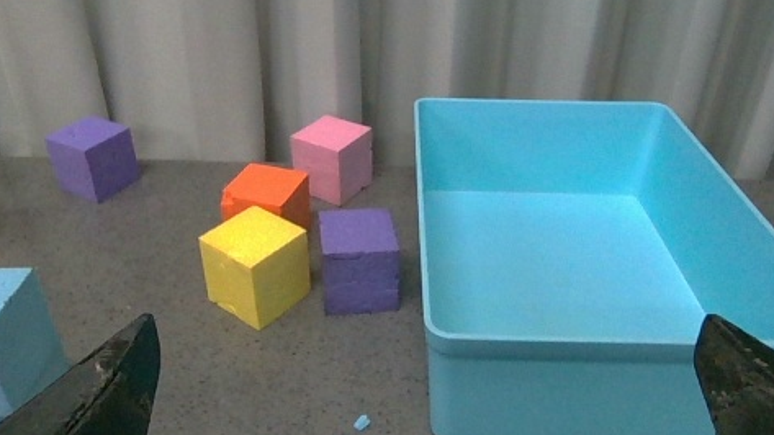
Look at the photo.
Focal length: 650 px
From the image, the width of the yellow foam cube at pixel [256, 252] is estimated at ninety-four millimetres.
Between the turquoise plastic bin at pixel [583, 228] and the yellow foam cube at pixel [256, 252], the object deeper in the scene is the turquoise plastic bin.
